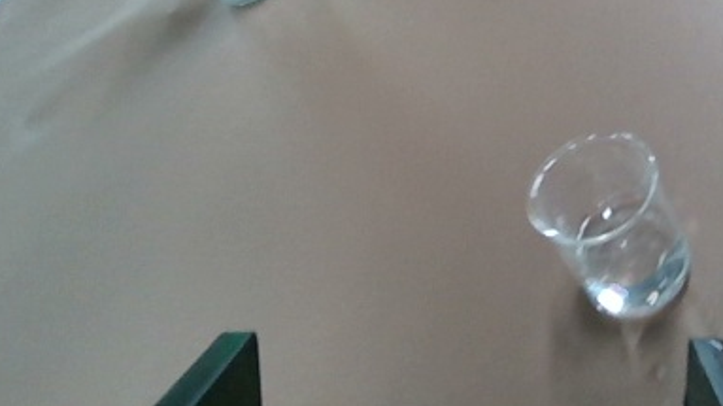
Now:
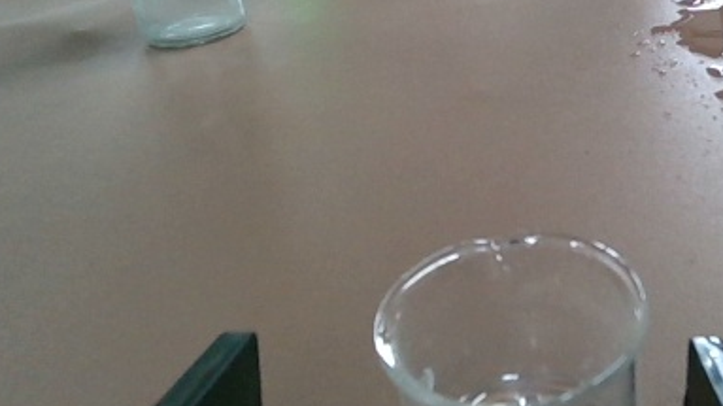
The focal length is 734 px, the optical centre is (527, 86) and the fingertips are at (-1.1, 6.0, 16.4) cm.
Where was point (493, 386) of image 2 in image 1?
[594, 214]
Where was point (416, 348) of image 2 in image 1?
[550, 215]
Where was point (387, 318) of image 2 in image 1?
[535, 208]
